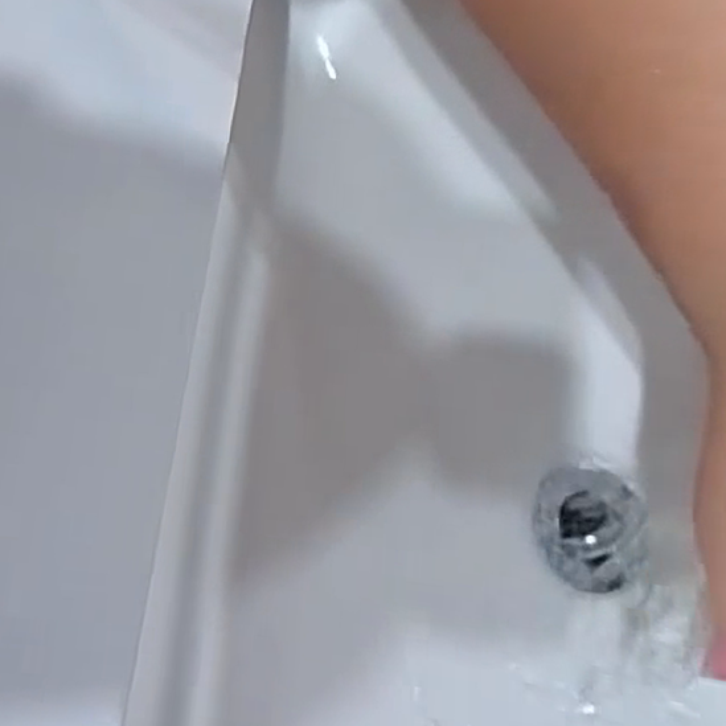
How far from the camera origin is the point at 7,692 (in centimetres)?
23.6

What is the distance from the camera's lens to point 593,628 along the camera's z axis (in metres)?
0.438

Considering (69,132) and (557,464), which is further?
(557,464)

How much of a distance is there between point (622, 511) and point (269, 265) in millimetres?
213

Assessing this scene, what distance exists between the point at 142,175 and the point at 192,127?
0.025m

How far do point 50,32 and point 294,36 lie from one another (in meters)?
0.139

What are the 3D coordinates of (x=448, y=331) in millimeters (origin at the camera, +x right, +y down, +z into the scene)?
(40, -18, 442)

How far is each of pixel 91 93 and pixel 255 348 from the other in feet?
0.427

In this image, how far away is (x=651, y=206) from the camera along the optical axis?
249 mm

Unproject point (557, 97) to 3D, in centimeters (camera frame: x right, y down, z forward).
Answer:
(5.1, -7.2, 24.1)

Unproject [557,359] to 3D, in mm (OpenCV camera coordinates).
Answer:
(94, -5, 463)

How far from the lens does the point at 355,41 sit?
404mm

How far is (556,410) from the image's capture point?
18.10 inches

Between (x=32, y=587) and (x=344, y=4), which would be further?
(x=344, y=4)

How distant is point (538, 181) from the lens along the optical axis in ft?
1.487

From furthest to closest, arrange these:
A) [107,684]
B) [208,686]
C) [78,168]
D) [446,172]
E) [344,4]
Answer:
[446,172], [344,4], [208,686], [78,168], [107,684]

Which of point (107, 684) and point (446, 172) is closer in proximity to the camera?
point (107, 684)

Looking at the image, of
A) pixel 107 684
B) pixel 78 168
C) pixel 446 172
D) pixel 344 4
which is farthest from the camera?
pixel 446 172

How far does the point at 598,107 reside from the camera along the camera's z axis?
234 millimetres

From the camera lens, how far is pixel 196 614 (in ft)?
1.043

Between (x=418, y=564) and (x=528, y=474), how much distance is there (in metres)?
0.075

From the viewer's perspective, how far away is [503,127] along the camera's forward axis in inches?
17.35

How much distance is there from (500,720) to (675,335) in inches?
8.09
